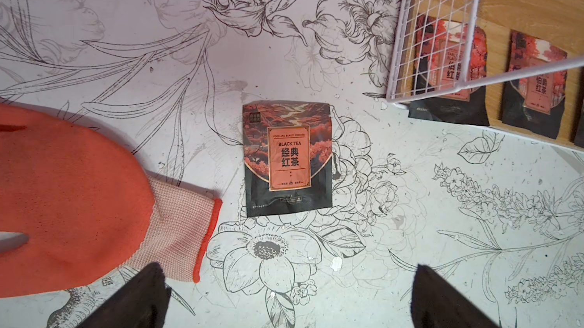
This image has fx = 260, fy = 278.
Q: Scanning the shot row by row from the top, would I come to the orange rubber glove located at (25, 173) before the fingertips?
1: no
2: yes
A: 2
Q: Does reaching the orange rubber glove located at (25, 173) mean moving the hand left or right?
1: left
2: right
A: 1
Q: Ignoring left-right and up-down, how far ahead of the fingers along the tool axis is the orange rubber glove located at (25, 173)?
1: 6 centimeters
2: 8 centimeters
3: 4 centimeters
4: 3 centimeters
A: 2
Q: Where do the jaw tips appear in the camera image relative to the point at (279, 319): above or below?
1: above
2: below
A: 1
